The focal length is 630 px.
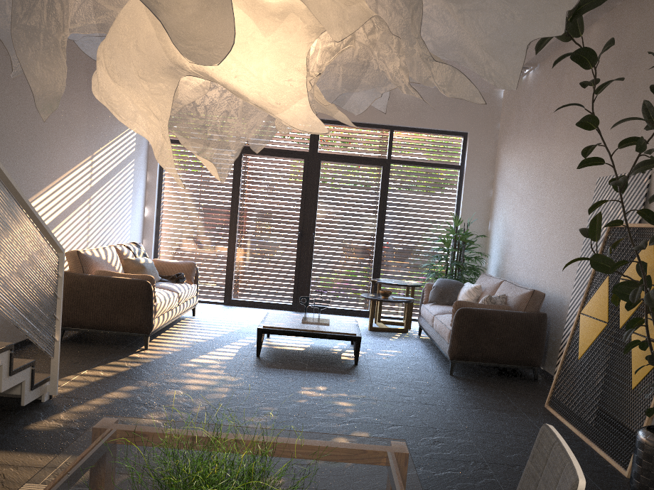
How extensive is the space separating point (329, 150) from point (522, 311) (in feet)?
14.3

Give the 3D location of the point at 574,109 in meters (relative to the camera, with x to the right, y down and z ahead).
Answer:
(2.53, -1.39, 6.45)

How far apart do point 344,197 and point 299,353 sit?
11.7 ft

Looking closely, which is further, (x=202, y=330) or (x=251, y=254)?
(x=251, y=254)

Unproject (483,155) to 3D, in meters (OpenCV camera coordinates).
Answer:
(2.33, -1.33, 9.40)

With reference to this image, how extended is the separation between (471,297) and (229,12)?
7094 mm

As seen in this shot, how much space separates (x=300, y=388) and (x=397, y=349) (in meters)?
2.26

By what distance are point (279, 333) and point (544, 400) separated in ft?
8.43

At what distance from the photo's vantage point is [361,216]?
9609 millimetres

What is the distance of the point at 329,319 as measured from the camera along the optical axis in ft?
22.7

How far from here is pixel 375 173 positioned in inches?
377

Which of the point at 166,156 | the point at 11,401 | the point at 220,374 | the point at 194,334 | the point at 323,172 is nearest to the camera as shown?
the point at 166,156

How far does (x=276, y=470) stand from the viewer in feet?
5.63

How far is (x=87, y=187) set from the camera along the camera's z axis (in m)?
7.17

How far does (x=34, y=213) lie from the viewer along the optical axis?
3.84m

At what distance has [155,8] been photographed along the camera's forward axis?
0.82 m

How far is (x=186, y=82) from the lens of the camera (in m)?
1.21

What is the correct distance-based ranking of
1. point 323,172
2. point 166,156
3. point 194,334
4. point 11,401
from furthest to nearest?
point 323,172
point 194,334
point 11,401
point 166,156

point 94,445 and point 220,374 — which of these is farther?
point 220,374

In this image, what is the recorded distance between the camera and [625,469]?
3.94 meters

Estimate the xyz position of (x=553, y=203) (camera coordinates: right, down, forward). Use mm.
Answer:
(2445, -448, 6789)

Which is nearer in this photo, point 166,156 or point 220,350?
point 166,156

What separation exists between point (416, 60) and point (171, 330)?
6543 mm
